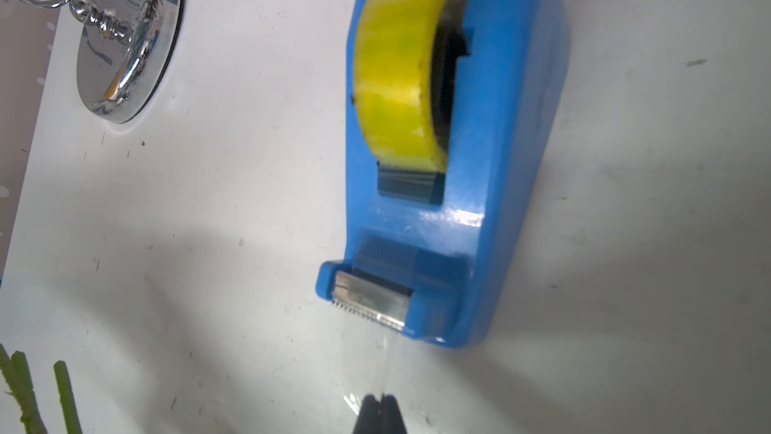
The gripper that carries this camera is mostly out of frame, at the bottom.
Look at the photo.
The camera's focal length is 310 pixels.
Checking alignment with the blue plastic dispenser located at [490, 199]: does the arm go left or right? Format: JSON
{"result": "right"}
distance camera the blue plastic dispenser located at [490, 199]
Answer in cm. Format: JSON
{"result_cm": 8.1}
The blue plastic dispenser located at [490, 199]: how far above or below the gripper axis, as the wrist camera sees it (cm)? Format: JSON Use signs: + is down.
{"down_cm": -5.9}
